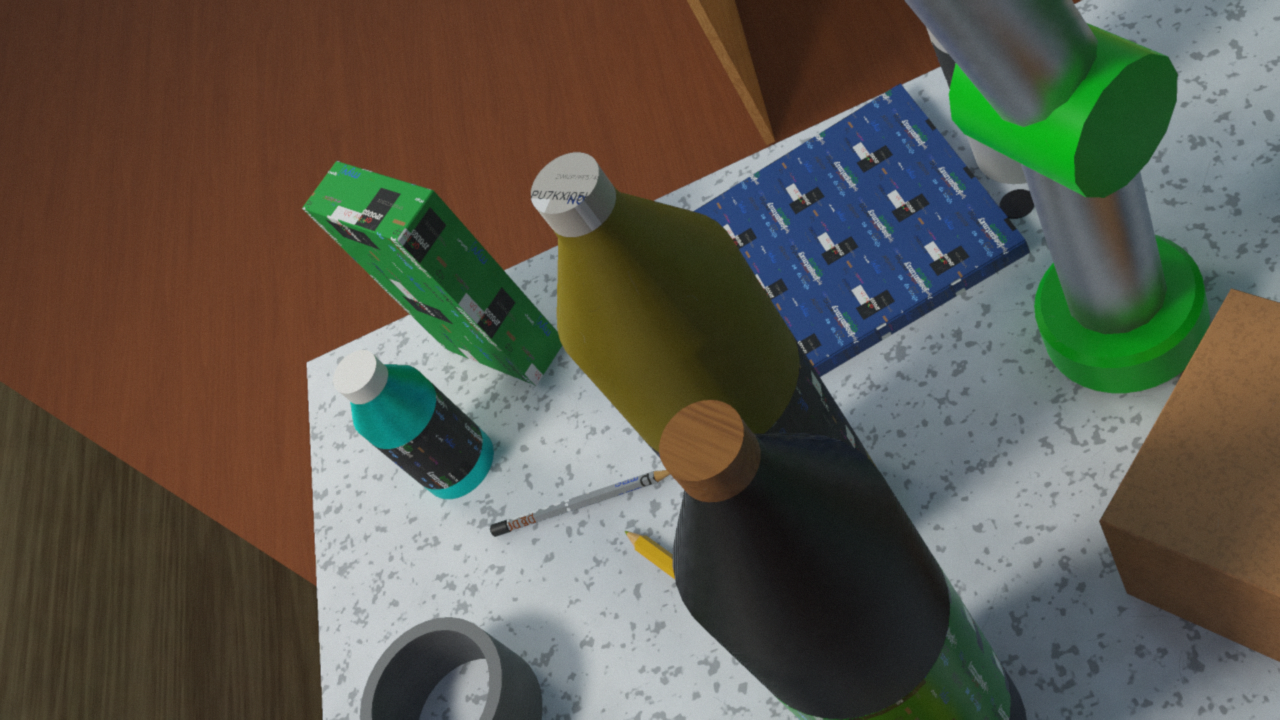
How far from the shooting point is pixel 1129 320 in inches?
27.96

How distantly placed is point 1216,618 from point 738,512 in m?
0.299

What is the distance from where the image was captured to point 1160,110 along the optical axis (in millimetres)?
598

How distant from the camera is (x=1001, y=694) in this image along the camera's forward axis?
625 millimetres

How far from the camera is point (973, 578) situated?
28.41 inches

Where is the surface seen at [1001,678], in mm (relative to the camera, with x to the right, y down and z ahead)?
(165, 145, 630)

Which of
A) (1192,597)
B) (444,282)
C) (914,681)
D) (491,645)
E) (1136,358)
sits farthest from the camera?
(444,282)

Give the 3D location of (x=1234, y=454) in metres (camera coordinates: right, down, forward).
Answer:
(0.261, 0.042, 0.607)

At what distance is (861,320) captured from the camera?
82.0 cm

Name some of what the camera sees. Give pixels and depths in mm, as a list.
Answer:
- bottle (821, 578): 477 mm
- coin (1017, 203): 830 mm

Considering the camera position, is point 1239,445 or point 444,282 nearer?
point 1239,445

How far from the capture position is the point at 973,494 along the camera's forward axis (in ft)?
2.448

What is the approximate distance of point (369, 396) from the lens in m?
0.818

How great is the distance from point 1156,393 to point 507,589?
1.283ft

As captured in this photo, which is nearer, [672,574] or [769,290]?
[672,574]

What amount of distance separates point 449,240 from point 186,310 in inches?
70.77

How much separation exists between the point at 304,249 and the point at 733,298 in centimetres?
195.5

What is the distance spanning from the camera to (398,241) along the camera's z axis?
79.1 cm
